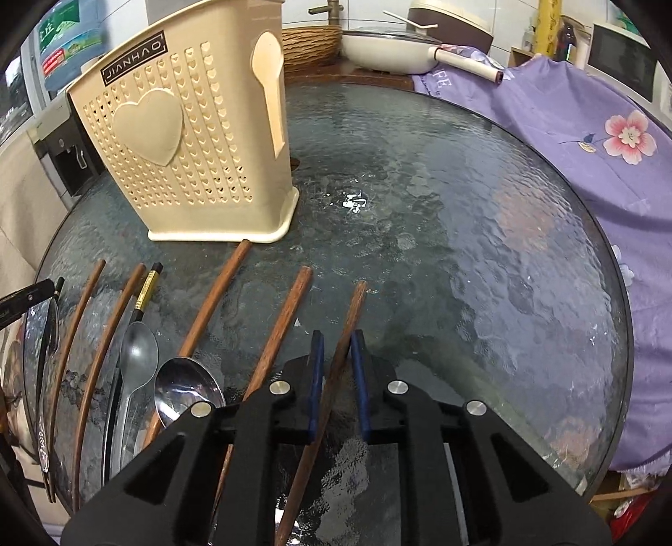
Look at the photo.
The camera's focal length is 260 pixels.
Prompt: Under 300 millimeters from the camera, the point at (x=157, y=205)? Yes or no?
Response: Yes

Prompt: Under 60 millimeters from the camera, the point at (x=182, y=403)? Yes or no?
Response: No

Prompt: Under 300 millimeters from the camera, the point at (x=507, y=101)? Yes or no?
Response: No

